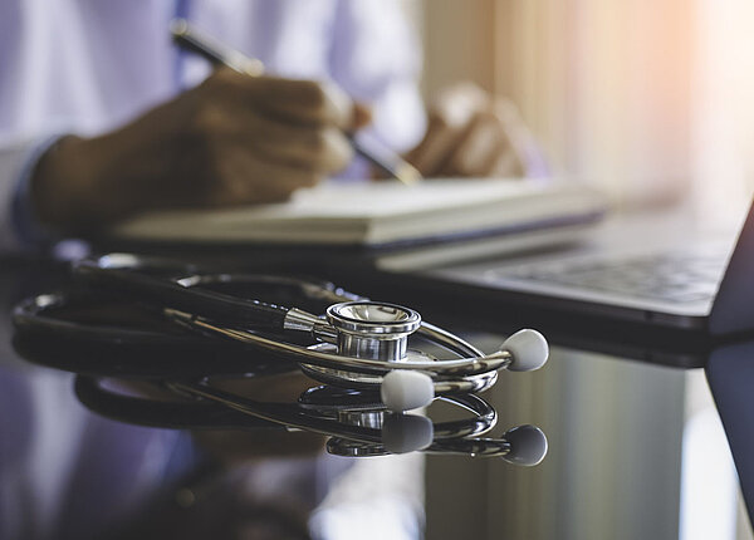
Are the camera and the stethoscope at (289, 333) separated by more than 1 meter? No
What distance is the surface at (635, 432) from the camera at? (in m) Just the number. 0.532
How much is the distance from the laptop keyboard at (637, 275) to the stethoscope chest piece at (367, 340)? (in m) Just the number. 0.267
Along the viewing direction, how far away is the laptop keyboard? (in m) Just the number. 0.746
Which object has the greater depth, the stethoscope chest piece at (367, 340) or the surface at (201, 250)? surface at (201, 250)
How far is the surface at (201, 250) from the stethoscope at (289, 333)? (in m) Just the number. 0.372
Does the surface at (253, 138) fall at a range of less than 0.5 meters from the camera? No
